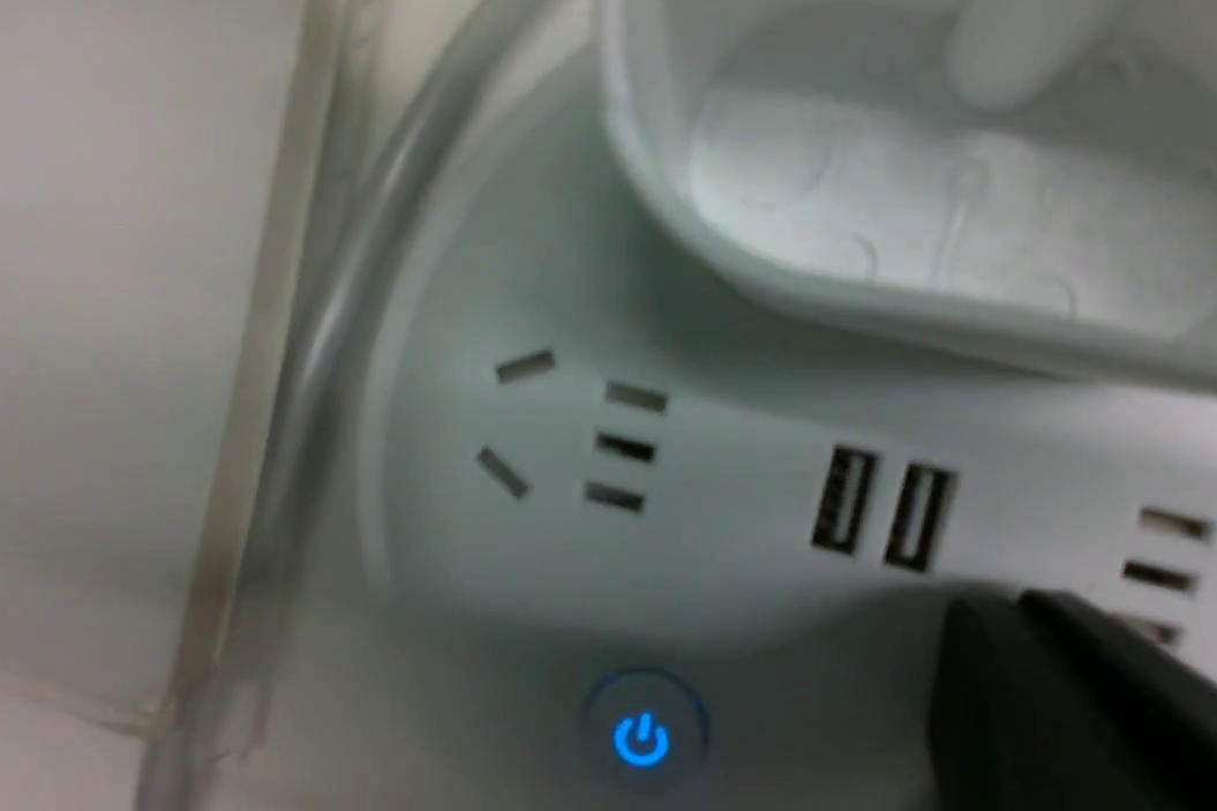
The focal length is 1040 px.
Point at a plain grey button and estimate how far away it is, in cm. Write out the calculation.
Pixel: (641, 728)
Endpoints: (580, 731), (706, 731)
Apparent span = 706 - 580 = 126 px
True span ≈ 1.6 cm
Distance = focal length × true span / apparent span = 1040 × 1.6 / 126 = 13.2 cm
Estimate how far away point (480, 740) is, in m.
0.134
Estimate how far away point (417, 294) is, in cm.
12.9
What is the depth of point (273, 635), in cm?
16.7
